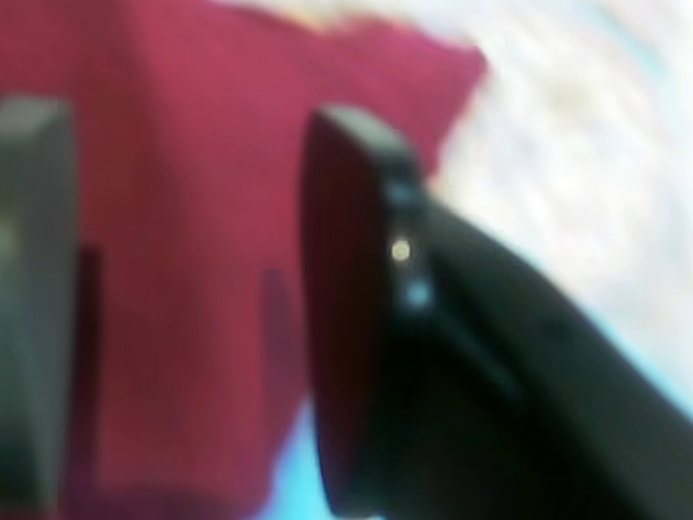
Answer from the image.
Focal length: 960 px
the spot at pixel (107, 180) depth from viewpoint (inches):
8.1
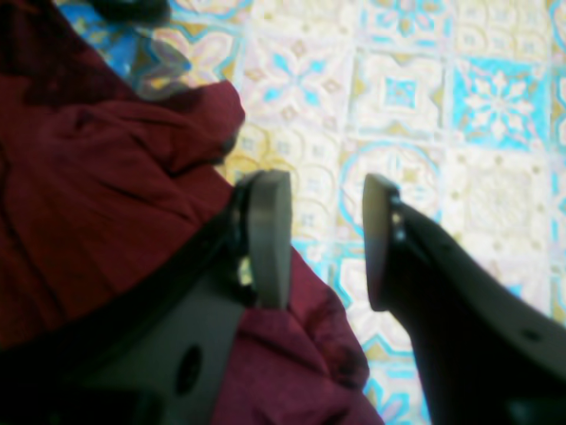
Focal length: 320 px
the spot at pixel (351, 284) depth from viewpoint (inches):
9.3
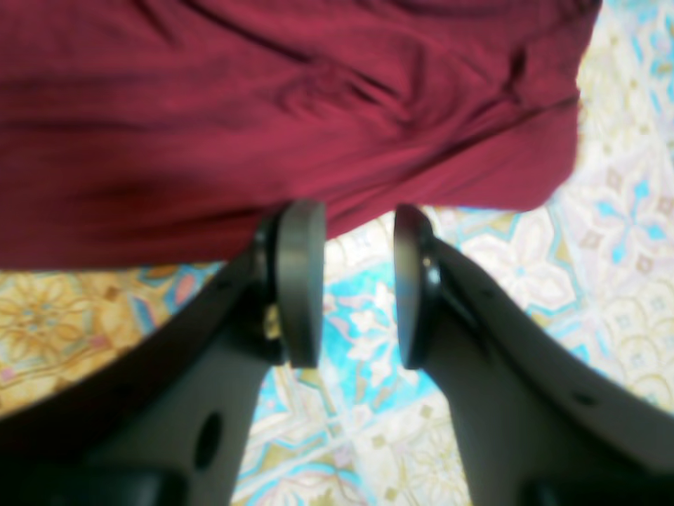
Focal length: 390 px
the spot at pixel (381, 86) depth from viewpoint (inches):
9.4
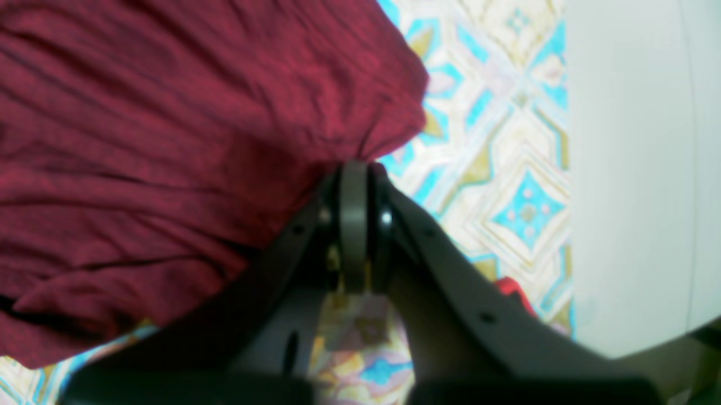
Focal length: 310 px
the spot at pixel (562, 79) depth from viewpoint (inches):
5.7
